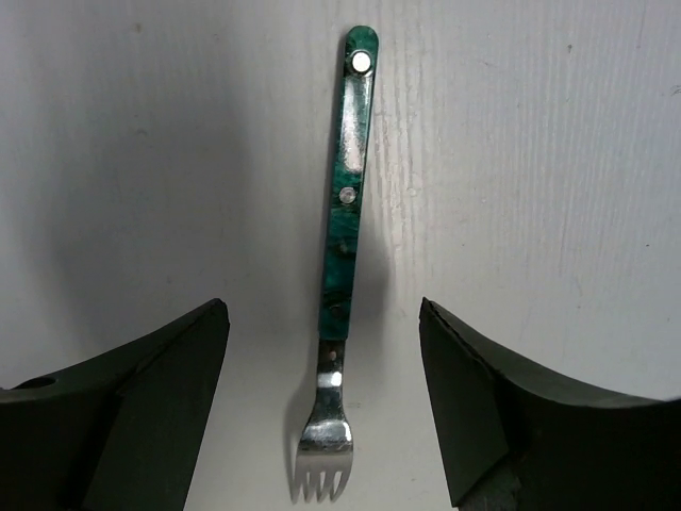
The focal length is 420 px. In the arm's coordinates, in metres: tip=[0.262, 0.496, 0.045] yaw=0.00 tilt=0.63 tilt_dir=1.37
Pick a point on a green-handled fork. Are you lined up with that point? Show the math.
Green-handled fork: at (346, 213)
Going straight down, the gripper lands at: (319, 295)
Error right in the image ~ 0.010 m
Error up in the image ~ 0.032 m
Image right, in the arm's axes = (cos(yaw), sin(yaw)) = (cos(0.00), sin(0.00)) = (1.000, 0.000)
Image up, in the arm's axes = (-sin(yaw), cos(yaw)) = (0.000, 1.000)
Move = error right * image right + error up * image up = 0.010 * (1.000, 0.000) + 0.032 * (0.000, 1.000) = (0.010, 0.032) m
New position = tip + move = (0.262, 0.496) + (0.010, 0.032) = (0.272, 0.528) m
Distance to move = sqrt(0.010**2 + 0.032**2) = 0.034 m
Lined up (within 0.02 m)? 0.034 >= 0.02, so no
